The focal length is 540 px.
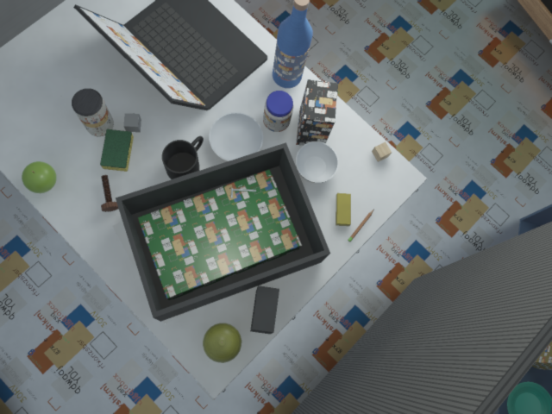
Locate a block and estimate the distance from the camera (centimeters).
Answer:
[132,122], 125.9 centimeters

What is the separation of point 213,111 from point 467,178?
3.704 ft

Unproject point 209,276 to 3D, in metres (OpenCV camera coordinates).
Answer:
(-0.143, 0.148, 1.157)

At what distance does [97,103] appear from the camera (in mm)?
1170

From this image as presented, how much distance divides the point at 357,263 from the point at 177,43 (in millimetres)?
984

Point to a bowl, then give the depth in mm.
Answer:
(316, 161), 1299 mm

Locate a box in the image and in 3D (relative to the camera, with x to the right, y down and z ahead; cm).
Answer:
(265,310), at (-2.2, 21.0, 110.4)

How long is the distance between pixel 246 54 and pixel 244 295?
0.594m

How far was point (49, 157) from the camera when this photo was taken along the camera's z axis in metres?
1.256

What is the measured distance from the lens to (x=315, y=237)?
1170 mm

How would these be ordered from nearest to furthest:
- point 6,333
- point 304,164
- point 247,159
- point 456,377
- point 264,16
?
point 456,377 < point 247,159 < point 304,164 < point 6,333 < point 264,16

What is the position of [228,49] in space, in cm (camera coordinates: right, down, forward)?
(-11.9, -39.2, 135.1)

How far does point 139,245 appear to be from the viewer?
3.843ft

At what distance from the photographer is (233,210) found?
1200 millimetres

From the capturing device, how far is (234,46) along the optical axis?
1.355 m

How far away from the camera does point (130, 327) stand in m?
1.795

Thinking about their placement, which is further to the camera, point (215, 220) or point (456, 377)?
point (215, 220)

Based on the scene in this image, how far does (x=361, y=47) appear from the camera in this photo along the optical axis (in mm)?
2139

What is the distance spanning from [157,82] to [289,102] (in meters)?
0.295

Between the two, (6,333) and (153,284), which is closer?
(153,284)
